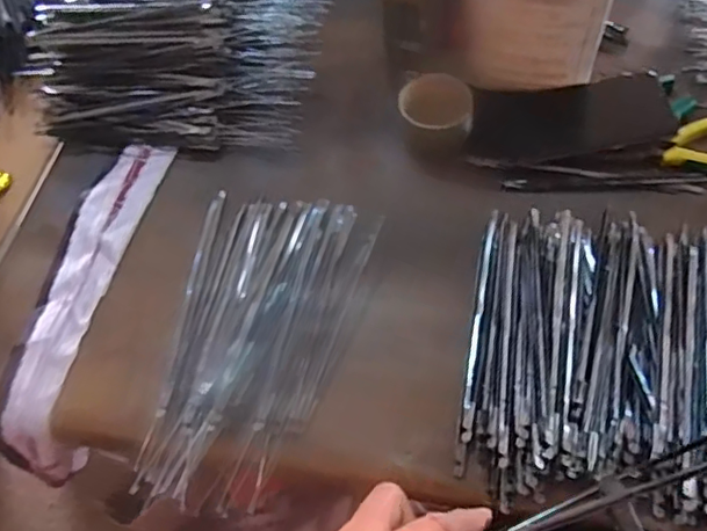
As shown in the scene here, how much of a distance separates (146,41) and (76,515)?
82.6cm

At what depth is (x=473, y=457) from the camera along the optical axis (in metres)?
0.480

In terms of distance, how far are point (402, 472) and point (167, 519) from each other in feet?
2.575

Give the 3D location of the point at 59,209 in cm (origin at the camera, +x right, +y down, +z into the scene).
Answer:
(-26.4, -5.1, 62.6)

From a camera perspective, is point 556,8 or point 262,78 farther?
point 262,78

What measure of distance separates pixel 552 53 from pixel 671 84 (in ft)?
0.431

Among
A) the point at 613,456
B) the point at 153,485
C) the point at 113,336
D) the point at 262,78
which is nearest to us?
the point at 613,456

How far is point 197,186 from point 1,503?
0.854 meters

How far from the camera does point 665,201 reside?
21.75 inches

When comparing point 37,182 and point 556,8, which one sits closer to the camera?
point 556,8

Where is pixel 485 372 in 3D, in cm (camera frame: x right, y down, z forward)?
(9.7, 7.9, 49.5)

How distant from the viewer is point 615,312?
496 millimetres

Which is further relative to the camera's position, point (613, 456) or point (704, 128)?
point (704, 128)

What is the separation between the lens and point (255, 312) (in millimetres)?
547

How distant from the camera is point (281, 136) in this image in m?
0.635

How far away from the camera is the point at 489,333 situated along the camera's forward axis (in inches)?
20.10

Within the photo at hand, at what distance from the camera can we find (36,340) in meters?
0.562

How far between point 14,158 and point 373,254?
39.5 centimetres

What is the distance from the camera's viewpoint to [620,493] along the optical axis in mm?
329

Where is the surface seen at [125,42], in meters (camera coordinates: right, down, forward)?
(-0.215, -0.212, 0.646)

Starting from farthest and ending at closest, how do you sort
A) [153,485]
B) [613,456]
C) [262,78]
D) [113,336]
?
[262,78], [113,336], [153,485], [613,456]

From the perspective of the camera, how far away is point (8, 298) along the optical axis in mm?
596

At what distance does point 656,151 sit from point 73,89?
54.5cm
